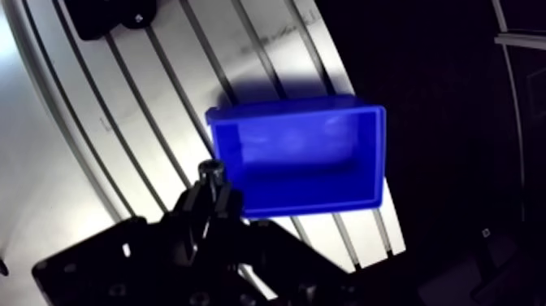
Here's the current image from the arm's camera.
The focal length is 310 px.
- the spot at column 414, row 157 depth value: 1.324 metres
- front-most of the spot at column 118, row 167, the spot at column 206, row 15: The spot at column 206, row 15
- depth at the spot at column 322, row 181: 0.341 metres
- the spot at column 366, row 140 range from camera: 0.311 metres
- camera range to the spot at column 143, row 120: 0.348 metres
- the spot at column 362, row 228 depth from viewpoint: 0.391 metres
